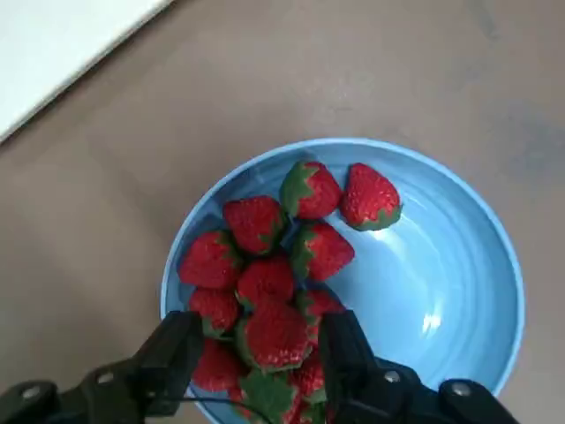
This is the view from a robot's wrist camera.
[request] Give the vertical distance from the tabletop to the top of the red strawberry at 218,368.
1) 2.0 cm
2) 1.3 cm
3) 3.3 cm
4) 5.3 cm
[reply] 3)
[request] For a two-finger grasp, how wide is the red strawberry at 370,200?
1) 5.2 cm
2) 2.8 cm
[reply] 2)
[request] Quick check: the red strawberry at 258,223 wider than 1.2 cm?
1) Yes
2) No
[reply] 1)
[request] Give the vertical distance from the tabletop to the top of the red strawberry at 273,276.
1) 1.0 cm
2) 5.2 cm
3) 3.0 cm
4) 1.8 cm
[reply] 3)
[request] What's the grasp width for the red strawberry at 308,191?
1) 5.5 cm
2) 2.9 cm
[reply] 2)
